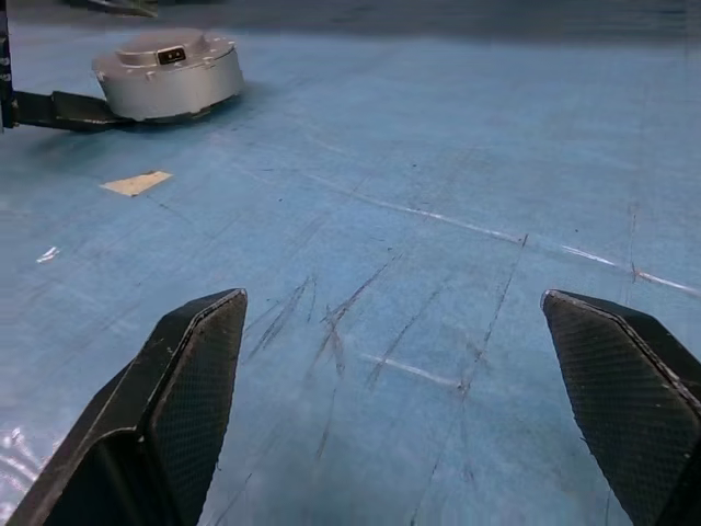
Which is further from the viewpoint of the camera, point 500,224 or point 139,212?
point 139,212

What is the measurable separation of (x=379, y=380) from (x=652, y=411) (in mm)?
69

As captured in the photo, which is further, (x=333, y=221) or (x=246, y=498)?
(x=333, y=221)

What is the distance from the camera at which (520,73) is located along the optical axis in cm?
28.8

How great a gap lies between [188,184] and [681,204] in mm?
219

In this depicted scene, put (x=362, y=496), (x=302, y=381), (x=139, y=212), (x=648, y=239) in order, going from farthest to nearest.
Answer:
(x=139, y=212) > (x=648, y=239) > (x=302, y=381) > (x=362, y=496)

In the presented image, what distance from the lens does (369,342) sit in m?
0.134

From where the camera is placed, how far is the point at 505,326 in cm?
13.3

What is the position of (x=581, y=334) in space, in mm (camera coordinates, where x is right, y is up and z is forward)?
(47, -14, 87)

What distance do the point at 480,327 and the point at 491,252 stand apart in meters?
0.037

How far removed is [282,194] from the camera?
20.3 cm

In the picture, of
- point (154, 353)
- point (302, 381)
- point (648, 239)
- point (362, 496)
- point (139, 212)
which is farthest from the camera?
point (139, 212)

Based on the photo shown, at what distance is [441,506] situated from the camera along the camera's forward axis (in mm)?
97

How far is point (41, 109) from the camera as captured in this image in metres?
0.269

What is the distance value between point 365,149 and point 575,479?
0.175m

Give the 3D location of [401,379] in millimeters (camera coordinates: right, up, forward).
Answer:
(16, -32, 123)

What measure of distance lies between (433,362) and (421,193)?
3.54 inches

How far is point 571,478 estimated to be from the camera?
9.9cm

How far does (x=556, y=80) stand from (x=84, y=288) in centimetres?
29.1

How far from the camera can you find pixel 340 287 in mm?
153

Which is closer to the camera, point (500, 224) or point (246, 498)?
point (246, 498)

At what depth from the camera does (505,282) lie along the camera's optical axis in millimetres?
147

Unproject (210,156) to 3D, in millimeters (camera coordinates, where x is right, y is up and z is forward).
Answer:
(-75, 61, 240)
